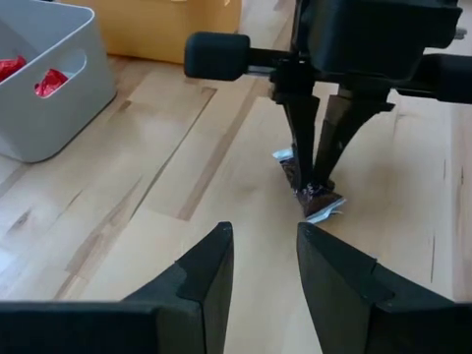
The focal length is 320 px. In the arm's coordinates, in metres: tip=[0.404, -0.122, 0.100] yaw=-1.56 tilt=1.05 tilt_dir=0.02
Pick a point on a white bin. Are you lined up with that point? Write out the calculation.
White bin: pixel (21, 123)
Spot straight below the gripper: (258, 324)
Offset right in the picture: about -0.184 m
Offset up in the picture: about 0.142 m
Picture right, in the arm's axes = (cos(yaw), sin(yaw)) = (cos(-1.56), sin(-1.56)) = (0.011, -1.000)
Picture up, in the arm's axes = (-sin(yaw), cos(yaw)) = (1.000, 0.011)
Move = offset right * picture right + offset up * picture up = -0.184 * (0.011, -1.000) + 0.142 * (1.000, 0.011) = (0.140, 0.186) m
New position = tip + move = (0.404, -0.122) + (0.140, 0.186) = (0.544, 0.064) m
Length of the move = sqrt(0.140^2 + 0.186^2) = 0.233 m
Lined up (within 0.02 m)? 0.233 >= 0.02, so no
